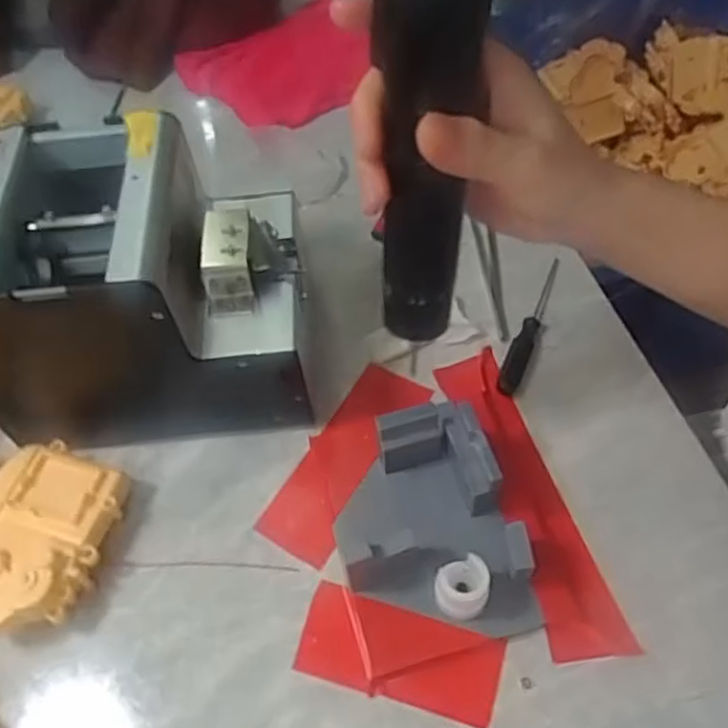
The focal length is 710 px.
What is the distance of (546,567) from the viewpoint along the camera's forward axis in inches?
14.50

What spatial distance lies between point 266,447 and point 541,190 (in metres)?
0.23

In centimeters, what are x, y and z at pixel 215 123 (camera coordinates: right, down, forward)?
(-12.6, -20.4, 60.3)

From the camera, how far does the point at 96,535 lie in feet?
1.27

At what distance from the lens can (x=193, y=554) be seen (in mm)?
399

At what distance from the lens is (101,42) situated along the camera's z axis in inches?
25.92

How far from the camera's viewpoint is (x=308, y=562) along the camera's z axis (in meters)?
0.39

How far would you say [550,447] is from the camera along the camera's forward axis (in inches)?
16.45

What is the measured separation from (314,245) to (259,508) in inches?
8.18

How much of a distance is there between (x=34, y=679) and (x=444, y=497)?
23.5cm

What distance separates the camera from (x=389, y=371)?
0.46 metres

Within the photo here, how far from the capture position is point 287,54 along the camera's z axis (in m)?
0.64

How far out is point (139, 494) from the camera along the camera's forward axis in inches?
16.62

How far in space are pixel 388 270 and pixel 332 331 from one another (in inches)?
6.30

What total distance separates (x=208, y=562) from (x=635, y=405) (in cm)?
26.8

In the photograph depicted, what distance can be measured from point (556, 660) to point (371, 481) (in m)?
0.13

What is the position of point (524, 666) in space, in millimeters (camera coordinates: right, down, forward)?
(80, 151, 354)

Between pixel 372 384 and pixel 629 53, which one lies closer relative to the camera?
pixel 372 384

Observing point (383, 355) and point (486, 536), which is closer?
point (486, 536)

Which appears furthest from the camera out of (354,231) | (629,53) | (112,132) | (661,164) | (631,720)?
(629,53)

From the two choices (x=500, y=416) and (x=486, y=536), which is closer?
(x=486, y=536)

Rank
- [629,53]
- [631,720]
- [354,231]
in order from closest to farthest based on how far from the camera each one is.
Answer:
[631,720]
[354,231]
[629,53]

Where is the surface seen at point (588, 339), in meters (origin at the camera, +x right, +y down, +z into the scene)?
(0.147, -0.016, 0.462)
